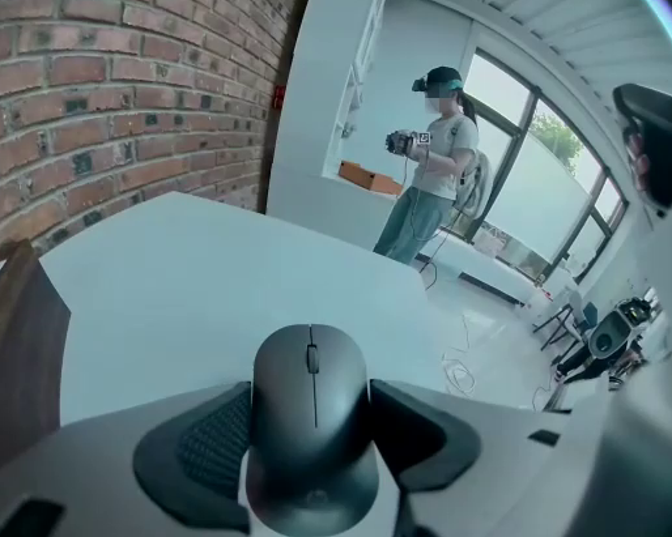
Is the dark grey computer mouse at (314, 384) in front of the spot at pixel (437, 251), as seen from the camera? Answer yes or no.
yes
From the dark grey computer mouse at (314, 384), how far is the spot at pixel (290, 341), in metres? Just the number.
0.024
Is the camera more than 0.2 m away from the spot at pixel (290, 341)? Answer yes or no.
no
Give the 3D distance separating the spot at pixel (433, 242) and the spot at pixel (485, 384). (in metres) Just the number.
1.562
Does the gap between the lens and the spot at pixel (345, 261) exceed 0.2 m? Answer yes or no.
yes
Depth of the spot at pixel (134, 337) from the viewer, in metres? Just the number.
0.118
I'd like the distance from the camera to the spot at pixel (356, 187). (in metres) Just the number.
0.872
